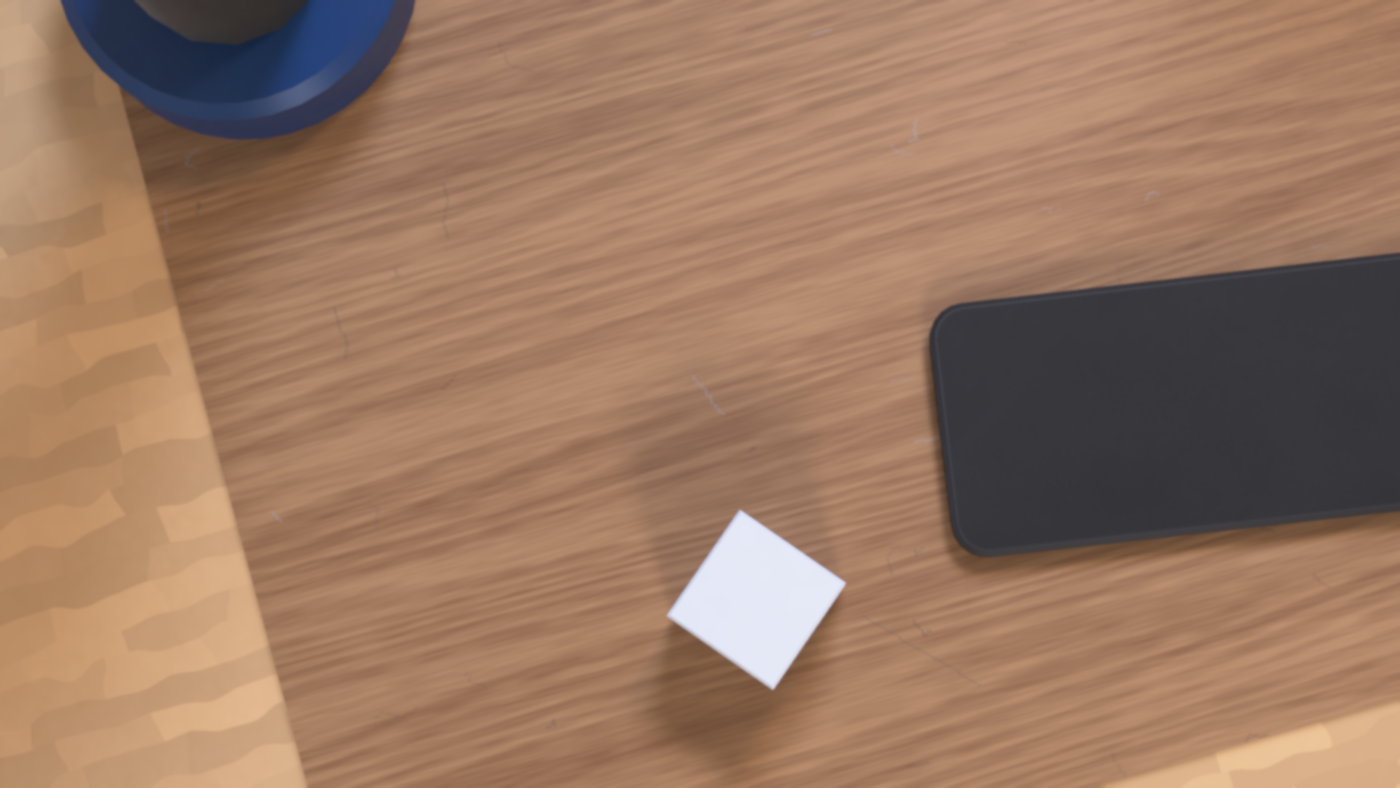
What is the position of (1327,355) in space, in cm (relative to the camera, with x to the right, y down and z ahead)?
(17.2, -1.1, 75.0)

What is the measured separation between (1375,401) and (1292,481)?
3.2cm

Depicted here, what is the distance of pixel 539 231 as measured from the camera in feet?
2.528

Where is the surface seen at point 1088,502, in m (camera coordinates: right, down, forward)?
(0.106, 0.030, 0.749)

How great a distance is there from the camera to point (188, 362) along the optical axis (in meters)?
0.772

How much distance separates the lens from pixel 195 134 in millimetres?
777

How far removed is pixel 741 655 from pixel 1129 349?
0.451ft

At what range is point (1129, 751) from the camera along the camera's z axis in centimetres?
75.0

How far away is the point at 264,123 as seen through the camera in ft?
2.472

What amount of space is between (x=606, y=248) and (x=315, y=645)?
137 millimetres

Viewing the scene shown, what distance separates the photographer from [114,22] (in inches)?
29.33

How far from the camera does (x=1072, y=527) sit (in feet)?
2.456

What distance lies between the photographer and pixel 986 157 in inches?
30.21

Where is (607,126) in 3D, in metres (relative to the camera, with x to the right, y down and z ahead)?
(-0.026, -0.075, 0.772)

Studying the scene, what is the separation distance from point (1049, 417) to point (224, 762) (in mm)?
247

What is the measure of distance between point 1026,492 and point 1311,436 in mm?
79

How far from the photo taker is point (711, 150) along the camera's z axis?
30.34 inches

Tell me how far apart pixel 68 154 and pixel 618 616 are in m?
0.204
